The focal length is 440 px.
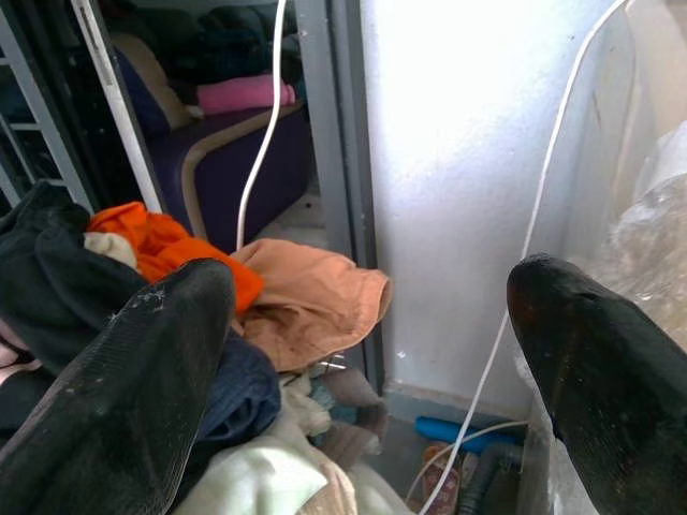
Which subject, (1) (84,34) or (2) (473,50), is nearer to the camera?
(2) (473,50)

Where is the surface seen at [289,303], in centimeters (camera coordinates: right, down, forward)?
(-5.4, 4.2, 38.8)

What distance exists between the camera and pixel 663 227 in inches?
6.28

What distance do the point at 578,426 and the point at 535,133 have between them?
2.119ft

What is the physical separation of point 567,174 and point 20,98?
3.598 feet

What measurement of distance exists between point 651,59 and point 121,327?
0.333 m

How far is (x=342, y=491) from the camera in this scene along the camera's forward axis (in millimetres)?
251

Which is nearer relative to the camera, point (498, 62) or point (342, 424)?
point (342, 424)

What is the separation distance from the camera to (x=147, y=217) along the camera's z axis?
0.347 m

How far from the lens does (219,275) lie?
96 mm

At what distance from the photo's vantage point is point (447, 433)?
3.003ft

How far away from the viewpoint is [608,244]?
182 mm

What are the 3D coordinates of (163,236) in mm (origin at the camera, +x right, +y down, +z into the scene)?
(-152, -15, 355)

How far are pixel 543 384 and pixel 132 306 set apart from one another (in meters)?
0.079

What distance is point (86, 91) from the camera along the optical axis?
98.1 cm

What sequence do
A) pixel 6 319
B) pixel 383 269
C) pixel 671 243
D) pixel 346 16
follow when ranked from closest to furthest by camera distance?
pixel 671 243 < pixel 6 319 < pixel 346 16 < pixel 383 269

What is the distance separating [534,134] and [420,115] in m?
0.171

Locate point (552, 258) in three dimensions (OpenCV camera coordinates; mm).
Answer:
(44, 1, 95)

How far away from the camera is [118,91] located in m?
0.985

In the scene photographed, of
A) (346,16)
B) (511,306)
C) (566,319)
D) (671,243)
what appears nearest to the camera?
(566,319)

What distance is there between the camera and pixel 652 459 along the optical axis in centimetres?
6.0

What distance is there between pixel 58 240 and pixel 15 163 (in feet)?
3.278

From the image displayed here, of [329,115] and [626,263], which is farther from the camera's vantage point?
[329,115]
